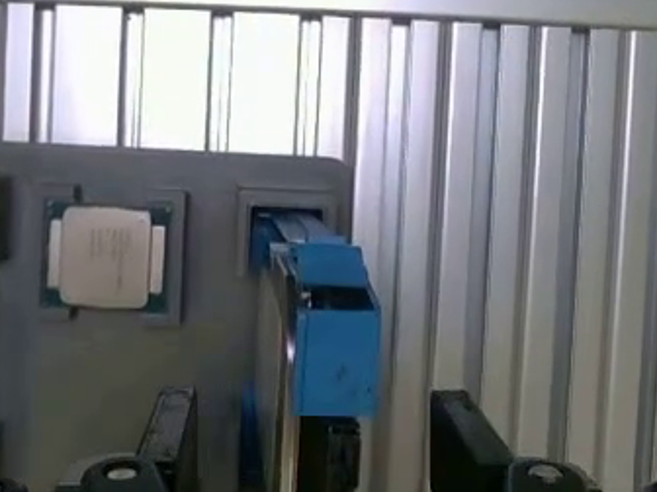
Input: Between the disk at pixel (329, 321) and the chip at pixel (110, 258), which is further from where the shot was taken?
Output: That would be the chip.
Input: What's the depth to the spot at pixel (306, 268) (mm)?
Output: Its depth is about 183 mm.
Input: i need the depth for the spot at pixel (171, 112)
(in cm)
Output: Maybe 33.1 cm.
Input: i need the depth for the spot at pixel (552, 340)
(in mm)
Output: It's roughly 359 mm from the lens.
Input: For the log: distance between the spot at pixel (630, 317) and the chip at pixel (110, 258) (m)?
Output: Roughly 0.231 m in a straight line.
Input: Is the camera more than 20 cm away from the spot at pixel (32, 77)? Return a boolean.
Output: true
